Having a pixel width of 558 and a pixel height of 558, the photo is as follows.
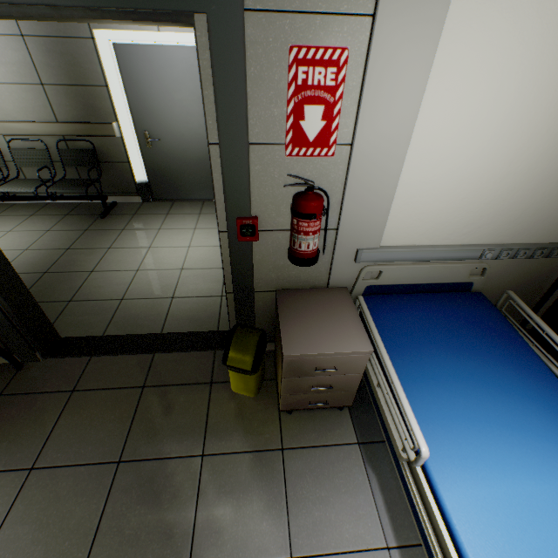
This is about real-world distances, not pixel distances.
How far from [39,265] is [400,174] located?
3.88 metres

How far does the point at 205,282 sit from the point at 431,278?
7.19 ft

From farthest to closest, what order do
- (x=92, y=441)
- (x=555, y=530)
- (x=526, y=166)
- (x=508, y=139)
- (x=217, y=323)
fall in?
(x=217, y=323)
(x=92, y=441)
(x=526, y=166)
(x=508, y=139)
(x=555, y=530)

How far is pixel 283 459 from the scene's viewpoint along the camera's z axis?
1.74 m

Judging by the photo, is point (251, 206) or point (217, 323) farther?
point (217, 323)

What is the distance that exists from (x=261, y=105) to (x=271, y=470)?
6.59ft

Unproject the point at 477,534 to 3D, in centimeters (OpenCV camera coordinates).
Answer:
(75, 96, 105)

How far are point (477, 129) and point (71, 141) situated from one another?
16.6 feet

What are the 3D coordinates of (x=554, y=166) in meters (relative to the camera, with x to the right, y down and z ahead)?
(1.58, -0.65, 1.61)

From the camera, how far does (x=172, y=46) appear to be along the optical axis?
140 inches

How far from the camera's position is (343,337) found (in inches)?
63.9

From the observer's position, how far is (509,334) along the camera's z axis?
1.78 meters

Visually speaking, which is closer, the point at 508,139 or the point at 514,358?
the point at 508,139

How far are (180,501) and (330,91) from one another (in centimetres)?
227

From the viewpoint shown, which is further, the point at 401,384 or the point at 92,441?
the point at 92,441

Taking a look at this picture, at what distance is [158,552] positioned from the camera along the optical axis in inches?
55.1

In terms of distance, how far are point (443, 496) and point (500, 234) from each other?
5.28ft

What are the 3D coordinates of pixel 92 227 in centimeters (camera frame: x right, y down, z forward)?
(-266, -73, 399)

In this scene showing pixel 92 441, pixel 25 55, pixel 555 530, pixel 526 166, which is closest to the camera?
pixel 555 530

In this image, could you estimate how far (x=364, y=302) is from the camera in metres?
1.77

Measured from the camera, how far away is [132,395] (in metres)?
2.04

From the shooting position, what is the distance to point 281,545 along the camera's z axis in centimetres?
143

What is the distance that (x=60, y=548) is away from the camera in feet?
4.59
